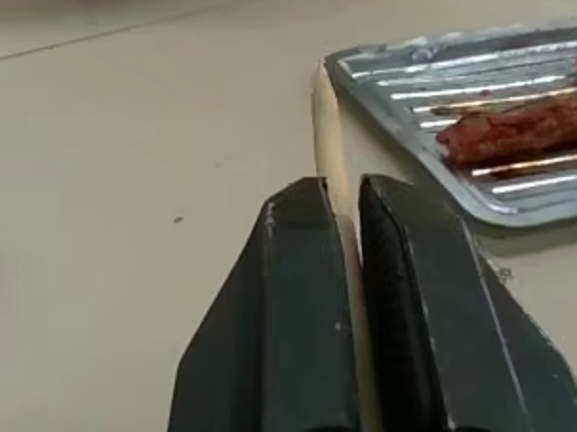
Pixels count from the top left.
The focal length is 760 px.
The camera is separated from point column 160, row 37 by 372 millimetres.
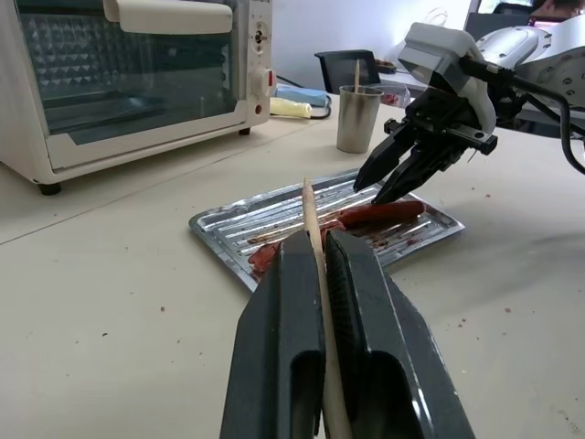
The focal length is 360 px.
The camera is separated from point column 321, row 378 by 61 millimetres.
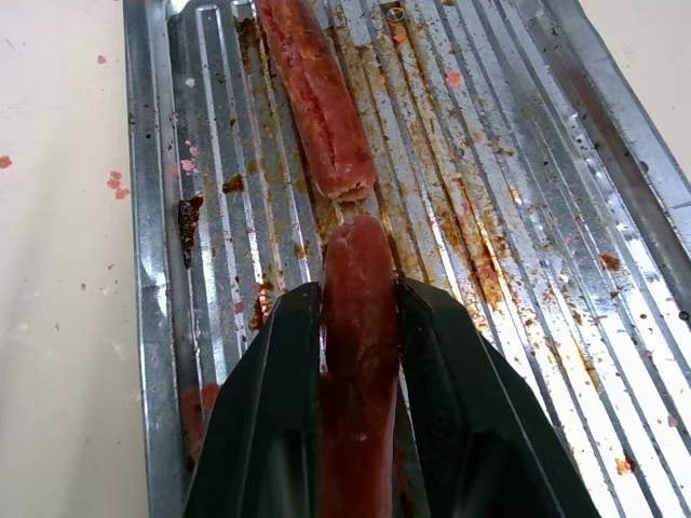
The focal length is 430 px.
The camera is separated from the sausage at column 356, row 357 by 87 millimetres.
